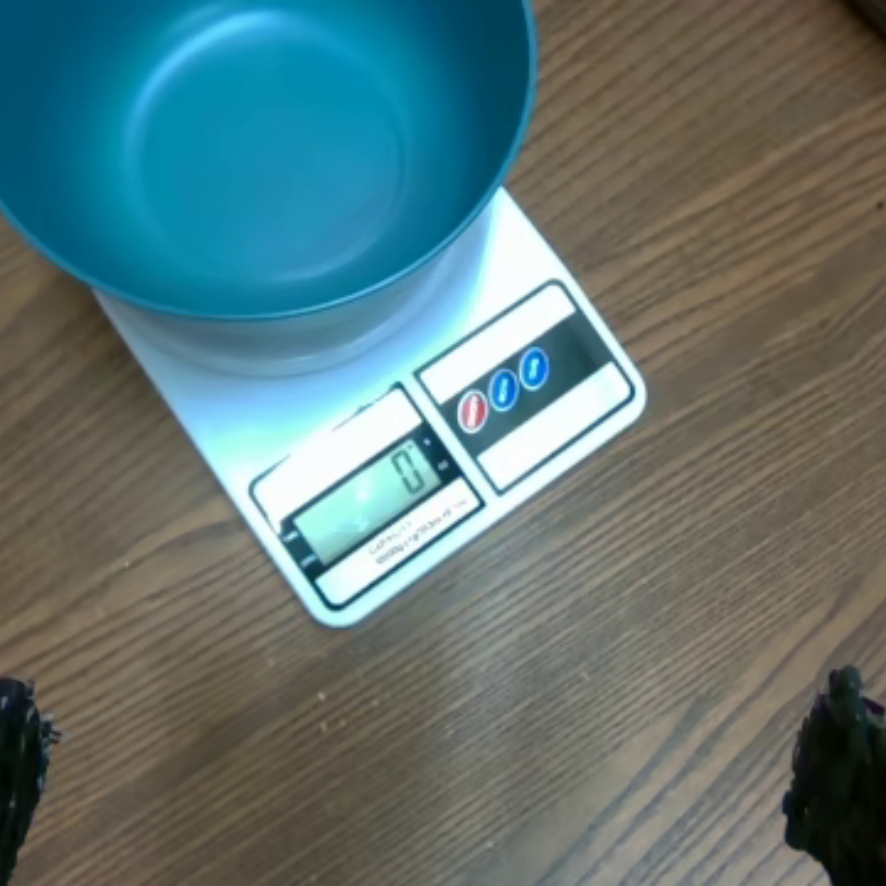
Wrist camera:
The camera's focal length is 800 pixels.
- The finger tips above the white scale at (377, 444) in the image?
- No.
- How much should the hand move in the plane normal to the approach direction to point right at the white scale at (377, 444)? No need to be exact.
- To center the white scale at (377, 444) on the tool axis, the gripper moves 0.02 m left and 0.06 m down.
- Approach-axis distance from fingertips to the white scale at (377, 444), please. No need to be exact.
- Approx. 0.19 m.
